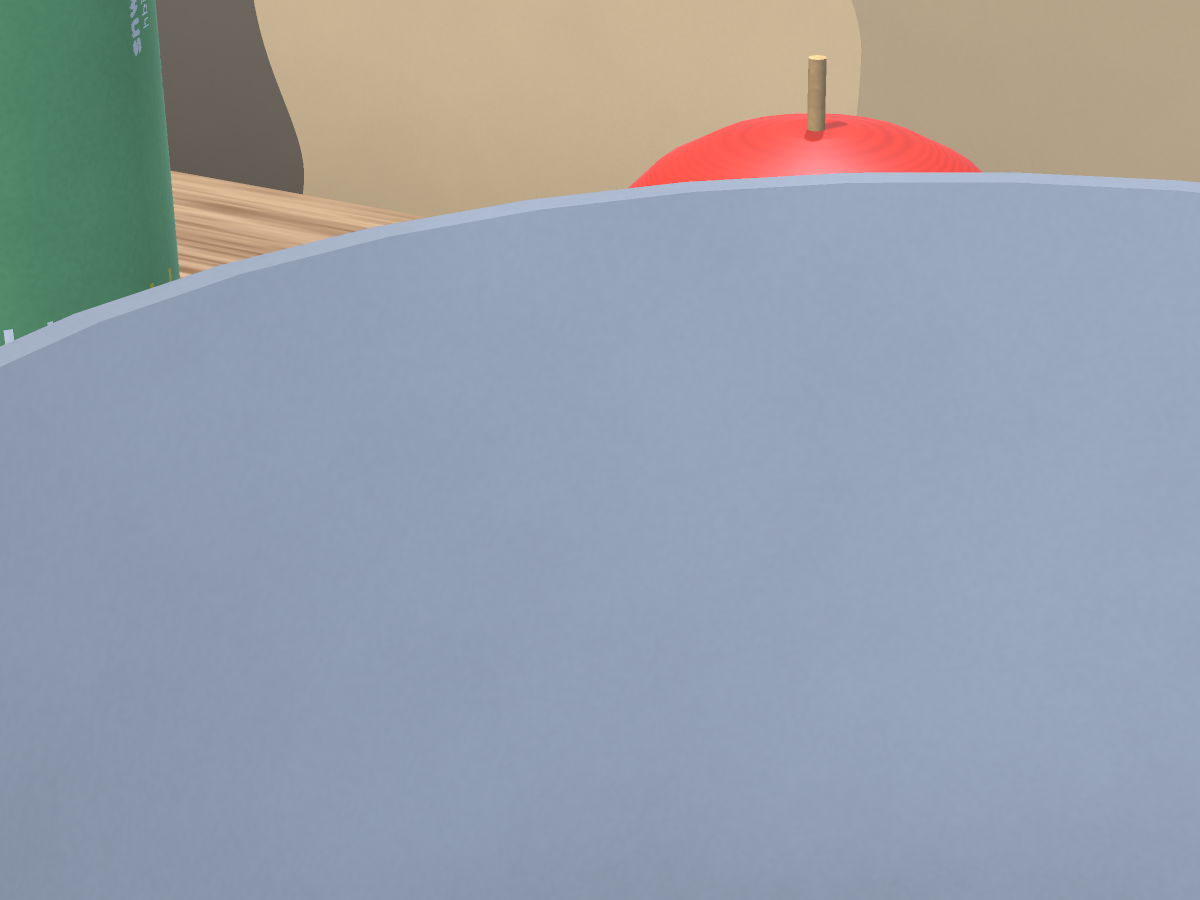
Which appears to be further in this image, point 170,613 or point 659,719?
point 659,719

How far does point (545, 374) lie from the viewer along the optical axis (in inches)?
8.66

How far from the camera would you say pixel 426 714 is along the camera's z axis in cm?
22.6

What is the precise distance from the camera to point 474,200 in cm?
50.8

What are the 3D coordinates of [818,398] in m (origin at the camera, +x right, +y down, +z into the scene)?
(0.020, -0.005, 0.227)

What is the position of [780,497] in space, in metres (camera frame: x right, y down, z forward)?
(0.017, 0.004, 0.230)

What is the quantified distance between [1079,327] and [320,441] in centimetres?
6.9

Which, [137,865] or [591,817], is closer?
[137,865]

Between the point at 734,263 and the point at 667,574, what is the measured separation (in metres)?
0.031

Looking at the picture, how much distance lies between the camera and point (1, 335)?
29.5cm

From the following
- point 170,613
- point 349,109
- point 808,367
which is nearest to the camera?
point 170,613

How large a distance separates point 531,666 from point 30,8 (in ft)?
0.351

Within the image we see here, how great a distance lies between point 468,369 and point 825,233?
0.113ft

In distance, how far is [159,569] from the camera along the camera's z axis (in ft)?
0.659

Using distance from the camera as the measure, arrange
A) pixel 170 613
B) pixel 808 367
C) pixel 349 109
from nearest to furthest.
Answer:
1. pixel 170 613
2. pixel 808 367
3. pixel 349 109

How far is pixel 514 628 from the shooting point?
227 mm

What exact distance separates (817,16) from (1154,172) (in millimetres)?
69

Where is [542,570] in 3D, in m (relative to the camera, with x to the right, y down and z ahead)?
(-0.005, 0.011, 0.227)

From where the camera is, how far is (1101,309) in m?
0.222

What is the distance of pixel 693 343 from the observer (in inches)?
8.79

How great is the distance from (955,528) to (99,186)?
12.1cm

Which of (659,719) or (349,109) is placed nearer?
(659,719)

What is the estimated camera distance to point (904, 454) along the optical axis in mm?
229
